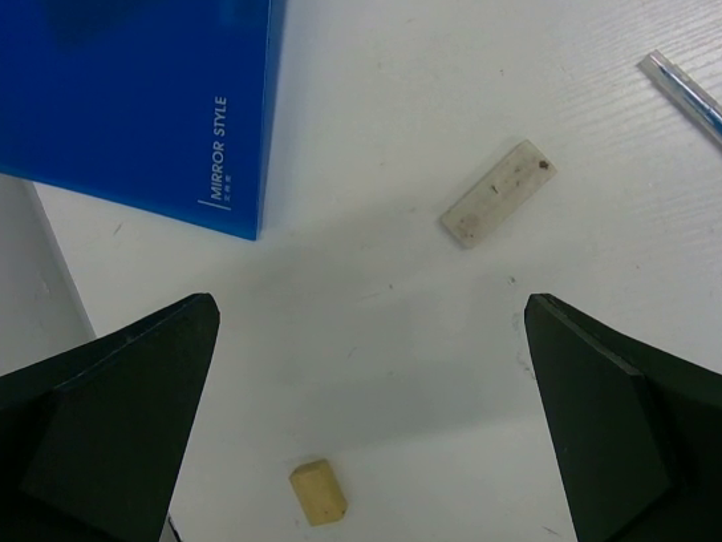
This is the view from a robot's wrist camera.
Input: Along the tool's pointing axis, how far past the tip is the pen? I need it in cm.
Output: 10.1
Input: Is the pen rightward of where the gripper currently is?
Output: Yes.
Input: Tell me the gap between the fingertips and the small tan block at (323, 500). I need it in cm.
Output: 19.2
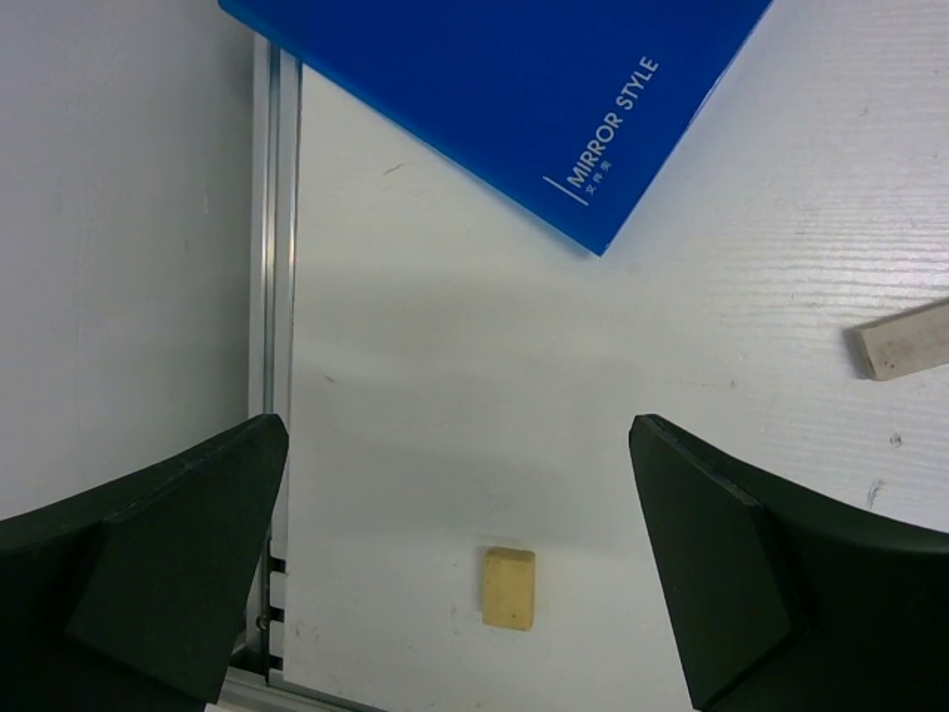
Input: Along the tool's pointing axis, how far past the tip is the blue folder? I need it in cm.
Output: 14.1
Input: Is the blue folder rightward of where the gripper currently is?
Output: Yes.
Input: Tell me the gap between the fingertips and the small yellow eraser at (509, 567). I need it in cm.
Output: 12.8
